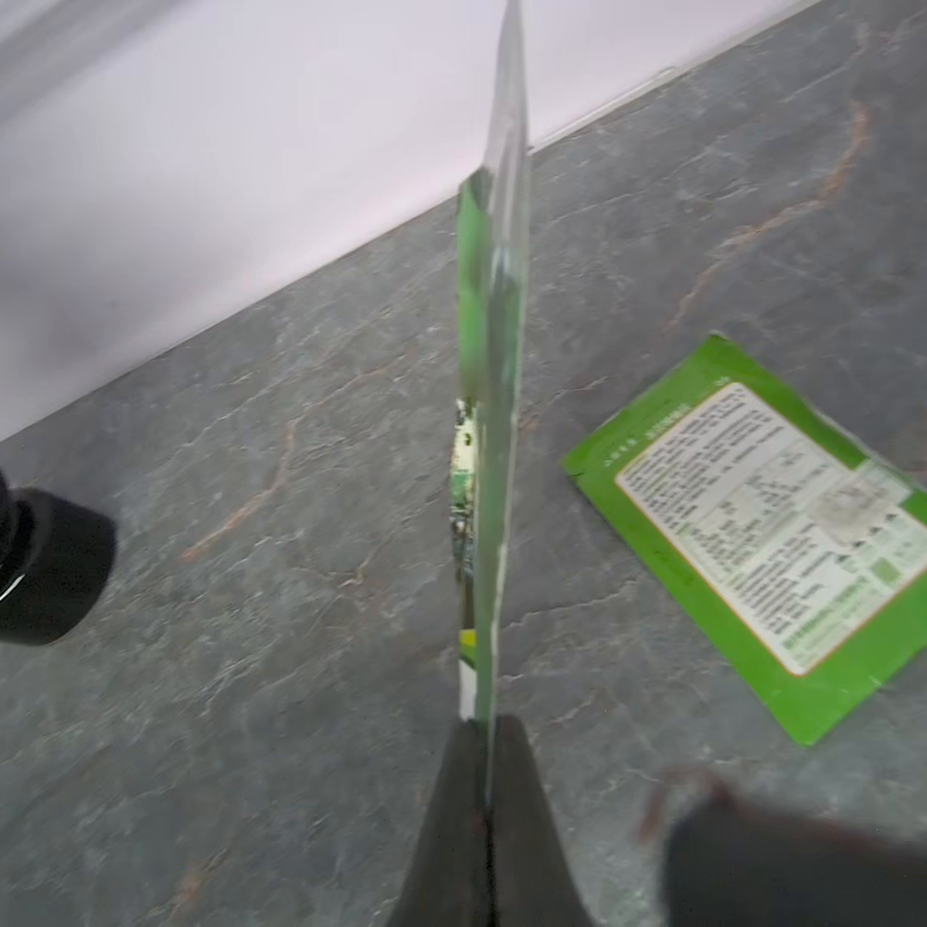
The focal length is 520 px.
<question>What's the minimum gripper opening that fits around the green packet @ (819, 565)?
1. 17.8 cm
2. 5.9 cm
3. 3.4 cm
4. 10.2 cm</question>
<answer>4</answer>
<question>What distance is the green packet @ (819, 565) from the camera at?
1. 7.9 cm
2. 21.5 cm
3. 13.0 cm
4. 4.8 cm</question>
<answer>2</answer>
